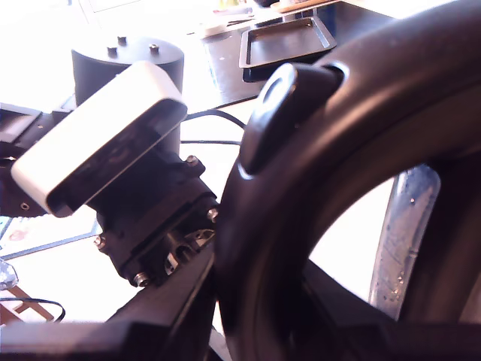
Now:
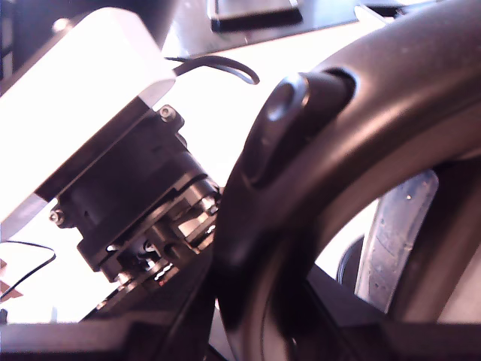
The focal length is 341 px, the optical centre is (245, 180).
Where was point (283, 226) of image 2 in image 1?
moved
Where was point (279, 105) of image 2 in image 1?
moved
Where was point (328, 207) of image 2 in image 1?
moved
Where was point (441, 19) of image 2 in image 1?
moved
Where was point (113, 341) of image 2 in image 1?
on the gripper
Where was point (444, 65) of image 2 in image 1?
moved
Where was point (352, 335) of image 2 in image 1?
on the gripper
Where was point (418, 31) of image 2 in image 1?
moved
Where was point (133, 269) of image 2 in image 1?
moved
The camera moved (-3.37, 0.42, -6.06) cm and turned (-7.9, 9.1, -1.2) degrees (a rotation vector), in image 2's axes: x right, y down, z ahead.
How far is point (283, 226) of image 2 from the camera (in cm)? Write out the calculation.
Same point in image 1: it moved, so can't triangulate
Estimated depth ≈ 8.4 cm
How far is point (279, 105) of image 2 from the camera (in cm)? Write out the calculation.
Same point in image 1: it moved, so can't triangulate
Estimated depth ≈ 7.9 cm
